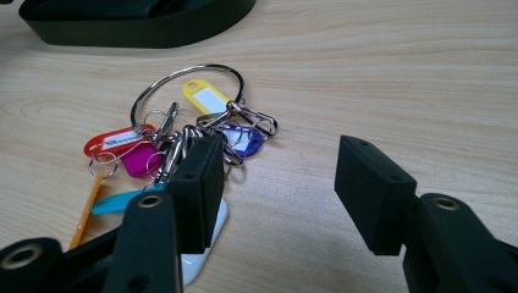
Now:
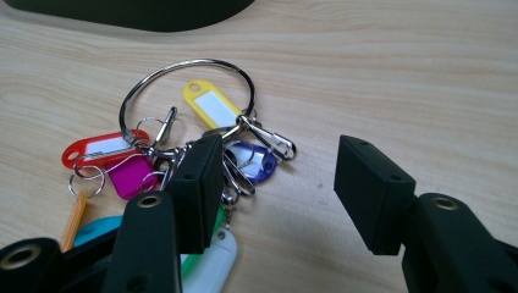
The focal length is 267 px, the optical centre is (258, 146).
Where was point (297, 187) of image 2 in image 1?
[281, 158]
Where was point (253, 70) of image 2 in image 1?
[244, 69]
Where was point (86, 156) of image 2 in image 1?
[103, 146]
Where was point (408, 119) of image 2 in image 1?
[382, 94]
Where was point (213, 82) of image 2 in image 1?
[209, 81]
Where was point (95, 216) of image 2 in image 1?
[109, 194]
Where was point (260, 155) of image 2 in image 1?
[248, 134]
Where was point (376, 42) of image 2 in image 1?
[354, 35]
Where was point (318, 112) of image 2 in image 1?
[300, 97]
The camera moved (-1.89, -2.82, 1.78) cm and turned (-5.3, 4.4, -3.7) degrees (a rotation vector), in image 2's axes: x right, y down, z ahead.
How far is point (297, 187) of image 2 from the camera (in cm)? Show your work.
Same point in image 1: (281, 158)
Lens distortion: small
Without the rotation = (281, 158) rotated by (5.3, -4.4, 3.7) degrees = (260, 134)
Disparity in y = 134 - 187 = -53 px
Pixels from centre = 134 - 146 = -12 px
Depth = (focal length × move down - pixels from centre × move ahead) / disparity = (267 × (-2.82) - (-12) × 1.78) / (-53) = (-752.94 - (-21.36)) / (-53) = -731.58 / (-53) = 13.8 cm
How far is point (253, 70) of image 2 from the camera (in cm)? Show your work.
Same point in image 1: (244, 69)
Lens distortion: small
Without the rotation = (244, 69) rotated by (5.3, -4.4, 3.7) degrees = (229, 39)
Disparity in y = 39 - 70 = -31 px
Pixels from centre = 39 - 146 = -107 px
Depth = (focal length × move down - pixels from centre × move ahead) / disparity = (267 × (-2.82) - (-107) × 1.78) / (-31) = (-752.94 - (-190.46)) / (-31) = -562.48 / (-31) = 18.1 cm
